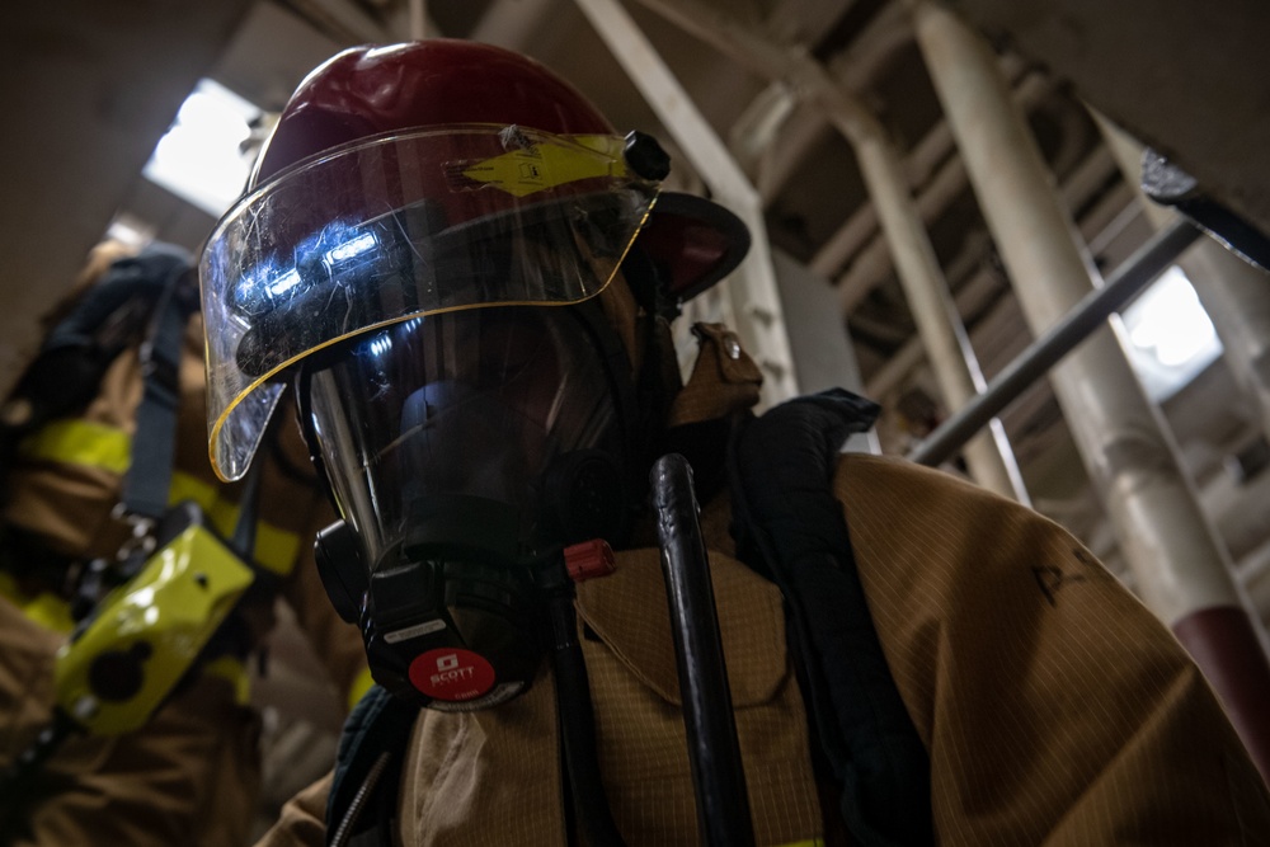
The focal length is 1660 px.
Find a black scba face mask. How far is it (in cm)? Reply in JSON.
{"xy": [465, 485], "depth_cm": 89.1}
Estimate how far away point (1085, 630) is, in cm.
78.8
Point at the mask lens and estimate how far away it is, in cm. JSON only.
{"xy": [461, 422], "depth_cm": 90.8}
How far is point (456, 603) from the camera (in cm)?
84.5
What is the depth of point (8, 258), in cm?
100.0
